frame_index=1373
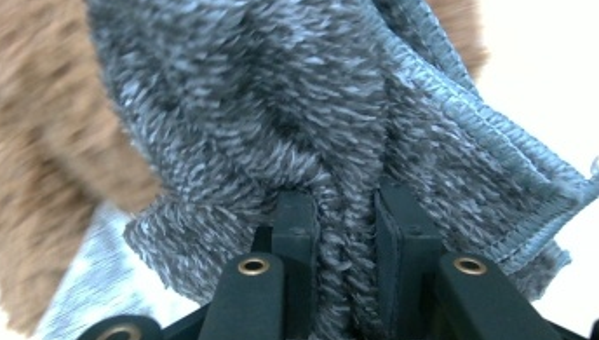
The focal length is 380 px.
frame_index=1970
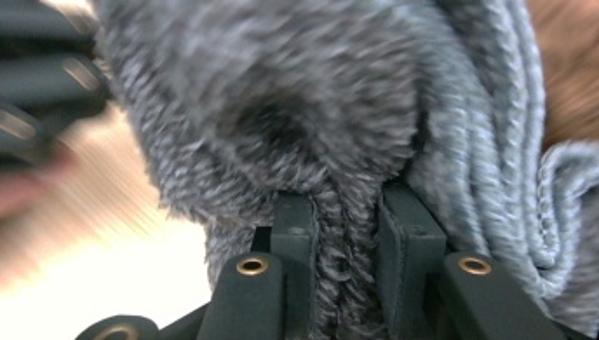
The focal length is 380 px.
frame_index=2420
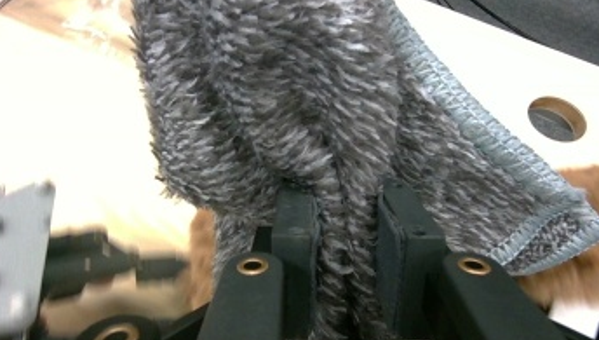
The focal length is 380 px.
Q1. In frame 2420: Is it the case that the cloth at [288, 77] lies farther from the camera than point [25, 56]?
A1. no

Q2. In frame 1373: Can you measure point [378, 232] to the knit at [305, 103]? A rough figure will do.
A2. I get 0.03 m.

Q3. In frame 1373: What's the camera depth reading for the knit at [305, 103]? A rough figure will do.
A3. Maybe 0.08 m.

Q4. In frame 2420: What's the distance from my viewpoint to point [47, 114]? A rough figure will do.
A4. Depth: 0.34 m.

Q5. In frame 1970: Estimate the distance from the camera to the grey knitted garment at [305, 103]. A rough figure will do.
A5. The camera is 0.08 m from the grey knitted garment at [305, 103].

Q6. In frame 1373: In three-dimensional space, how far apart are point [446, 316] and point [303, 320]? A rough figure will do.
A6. It comes to 0.03 m.

